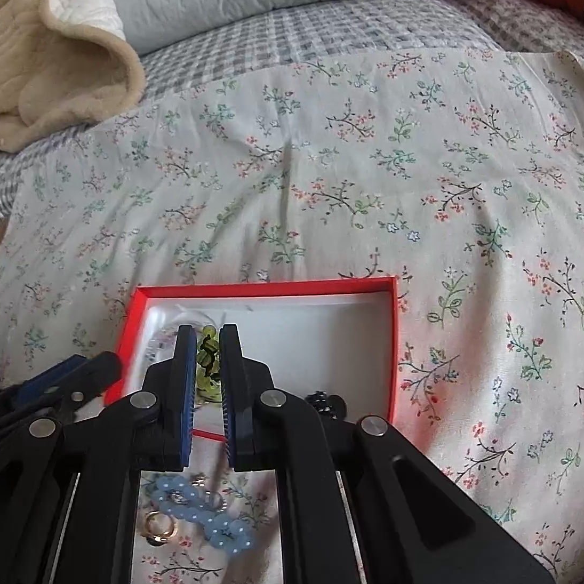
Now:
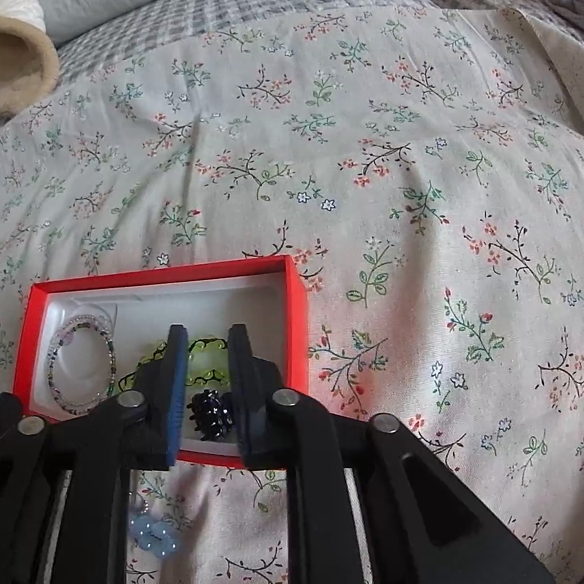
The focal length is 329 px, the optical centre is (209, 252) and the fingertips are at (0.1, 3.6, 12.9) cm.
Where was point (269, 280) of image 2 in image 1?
[375, 298]
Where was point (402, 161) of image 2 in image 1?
[474, 200]
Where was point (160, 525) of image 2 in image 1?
[237, 524]
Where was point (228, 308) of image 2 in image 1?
[337, 321]
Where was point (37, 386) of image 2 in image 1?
[132, 386]
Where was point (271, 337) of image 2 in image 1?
[374, 350]
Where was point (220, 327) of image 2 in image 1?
[328, 339]
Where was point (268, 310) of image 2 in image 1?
[374, 326]
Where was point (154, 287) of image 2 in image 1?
[268, 299]
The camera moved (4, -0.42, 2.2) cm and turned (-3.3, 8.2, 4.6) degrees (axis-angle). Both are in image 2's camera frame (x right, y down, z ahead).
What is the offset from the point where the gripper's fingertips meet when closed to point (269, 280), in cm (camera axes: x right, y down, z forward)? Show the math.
Same point in image 1: (375, 298)
Lens distortion: too large to triangulate
Depth by eye: about 15.7 cm
Right of the camera = (x - centre x) * depth / focal length = (269 - 209) * 15.7 / 329 = 2.9 cm
Down from the camera = (y - centre y) * depth / focal length = (280 - 252) * 15.7 / 329 = 1.3 cm
Offset = (right, down, depth) - fingertips = (2.9, 1.3, 15.7) - (0.1, 3.6, 12.9) = (2.8, -2.3, 2.8) cm
Between the fingers? no
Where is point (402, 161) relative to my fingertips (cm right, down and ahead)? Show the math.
Same point in image 1: (474, 200)
Lens distortion: too large to triangulate
Depth by eye: about 20.2 cm
Right of the camera: about 14.0 cm
Down from the camera: about -6.6 cm
Offset = (right, down, depth) - fingertips = (14.0, -6.6, 20.2) - (0.1, 3.6, 12.9) = (13.9, -10.2, 7.3) cm
Between the fingers? no
